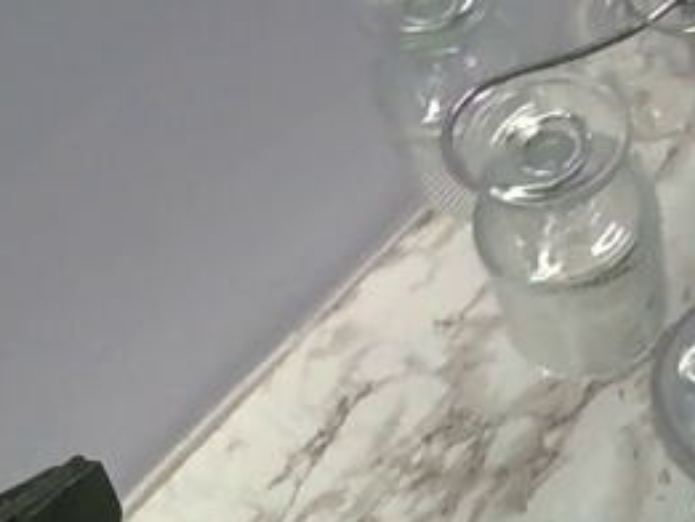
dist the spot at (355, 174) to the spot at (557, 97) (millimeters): 434
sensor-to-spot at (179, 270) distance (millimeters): 722
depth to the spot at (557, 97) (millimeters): 353
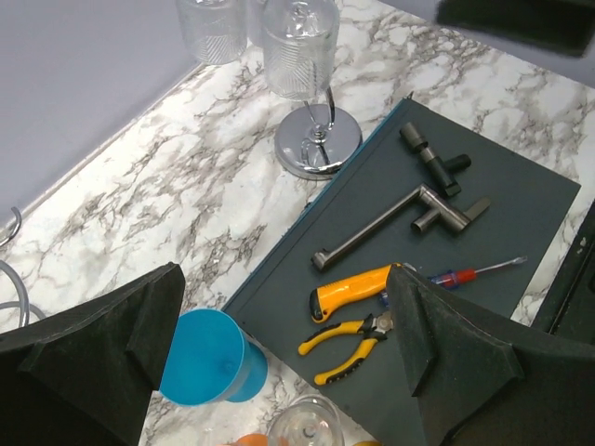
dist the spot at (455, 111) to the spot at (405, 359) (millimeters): 612
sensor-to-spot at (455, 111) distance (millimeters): 636
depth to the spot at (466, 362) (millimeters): 83
